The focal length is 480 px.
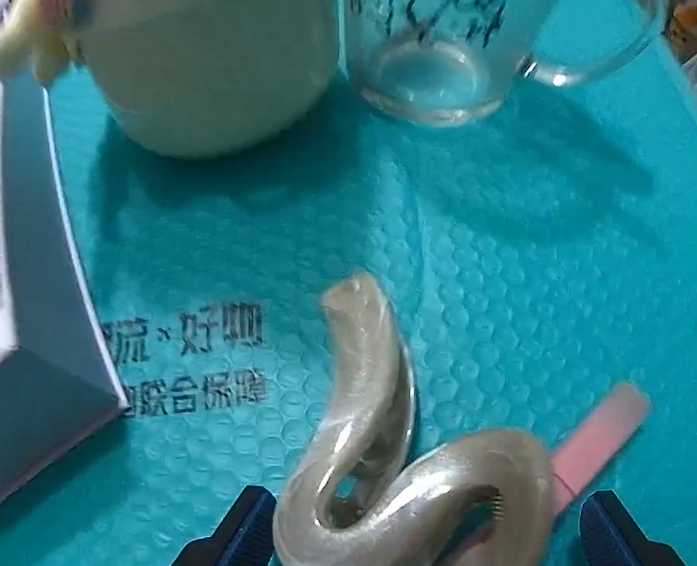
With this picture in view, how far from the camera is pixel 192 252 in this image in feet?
0.536

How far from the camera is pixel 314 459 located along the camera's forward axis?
99 mm

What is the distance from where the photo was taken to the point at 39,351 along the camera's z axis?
0.100 m

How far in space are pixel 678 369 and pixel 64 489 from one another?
0.220 metres

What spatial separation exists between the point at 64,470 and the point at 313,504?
0.327 ft

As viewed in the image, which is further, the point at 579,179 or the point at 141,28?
the point at 579,179

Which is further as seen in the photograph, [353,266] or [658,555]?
[353,266]

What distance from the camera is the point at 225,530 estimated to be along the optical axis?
0.293ft

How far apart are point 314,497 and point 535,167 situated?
15.0 centimetres

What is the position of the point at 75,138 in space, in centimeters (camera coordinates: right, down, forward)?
(-13.5, -7.5, 19.7)

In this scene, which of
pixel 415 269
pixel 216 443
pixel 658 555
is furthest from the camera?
pixel 415 269

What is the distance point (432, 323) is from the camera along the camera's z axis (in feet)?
0.487

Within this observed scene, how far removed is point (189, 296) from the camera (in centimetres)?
15.6

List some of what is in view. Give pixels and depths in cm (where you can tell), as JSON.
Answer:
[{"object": "pink stick", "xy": [599, 438], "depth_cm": 11.9}, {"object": "glass mug", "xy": [466, 23]}, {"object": "cream jar", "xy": [203, 6], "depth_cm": 11.1}, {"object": "teal bubble mailer", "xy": [581, 276], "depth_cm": 15.5}]

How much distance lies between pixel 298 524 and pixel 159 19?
0.133m

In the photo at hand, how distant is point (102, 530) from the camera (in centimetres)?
12.2

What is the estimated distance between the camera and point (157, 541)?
121 mm

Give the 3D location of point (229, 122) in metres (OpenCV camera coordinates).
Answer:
(-0.043, -0.058, 0.158)
